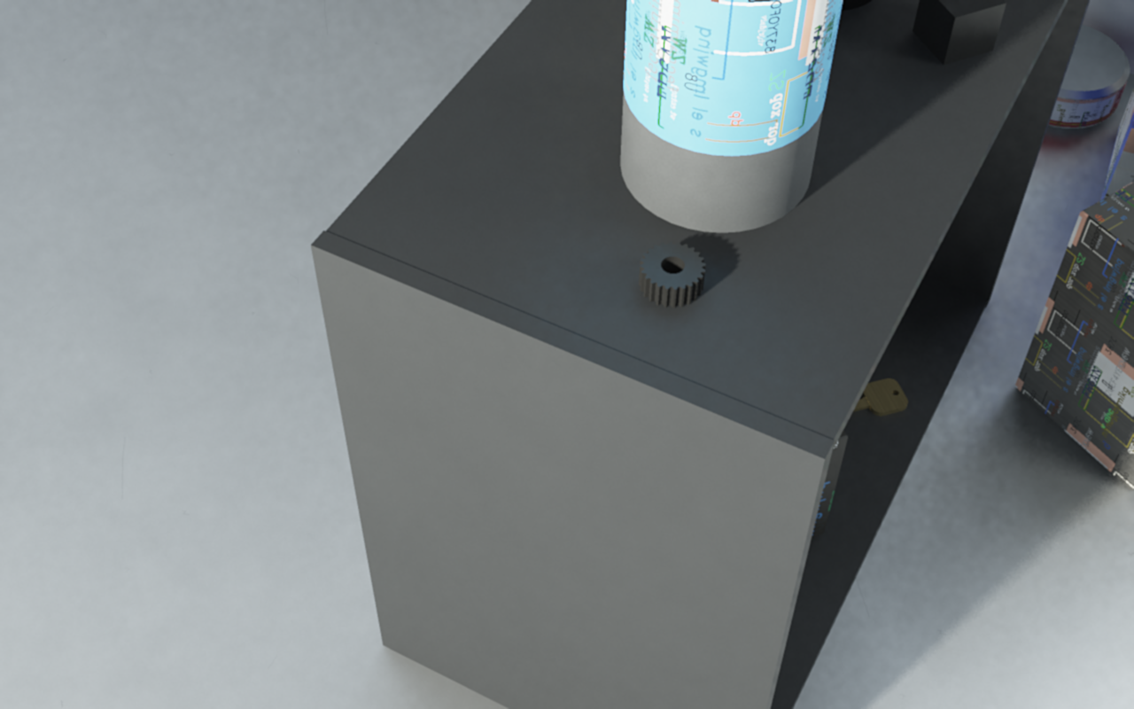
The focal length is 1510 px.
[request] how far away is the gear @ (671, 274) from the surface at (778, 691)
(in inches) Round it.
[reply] around 13 inches
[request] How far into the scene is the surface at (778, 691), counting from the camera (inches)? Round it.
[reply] around 31 inches
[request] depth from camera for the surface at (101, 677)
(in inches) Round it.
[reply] around 31 inches
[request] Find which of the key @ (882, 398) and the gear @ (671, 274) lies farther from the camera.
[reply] the key
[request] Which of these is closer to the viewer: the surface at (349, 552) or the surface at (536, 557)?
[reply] the surface at (536, 557)
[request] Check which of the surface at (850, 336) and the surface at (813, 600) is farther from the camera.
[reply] the surface at (813, 600)
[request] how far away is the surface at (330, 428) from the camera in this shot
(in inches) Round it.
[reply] around 36 inches
